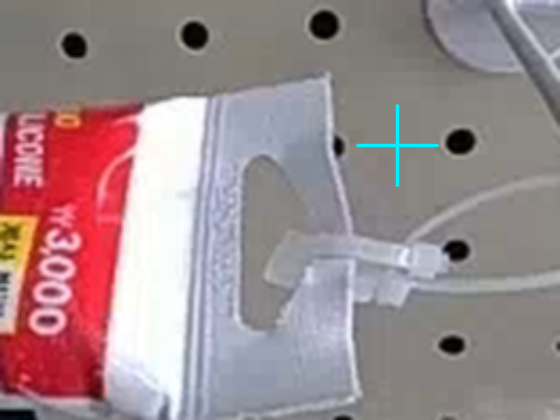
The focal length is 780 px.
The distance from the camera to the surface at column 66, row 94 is 186 mm.
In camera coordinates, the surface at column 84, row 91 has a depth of 185 mm.
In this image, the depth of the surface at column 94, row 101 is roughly 186 mm.
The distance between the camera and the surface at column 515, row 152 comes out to 185 mm.
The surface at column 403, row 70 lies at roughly 178 mm from the camera.
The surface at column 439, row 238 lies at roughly 197 mm from the camera.
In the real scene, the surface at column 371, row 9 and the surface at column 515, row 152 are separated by 47 mm, point to point.
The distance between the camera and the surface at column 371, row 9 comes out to 172 mm.
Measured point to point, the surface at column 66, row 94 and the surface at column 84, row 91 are 5 mm apart.
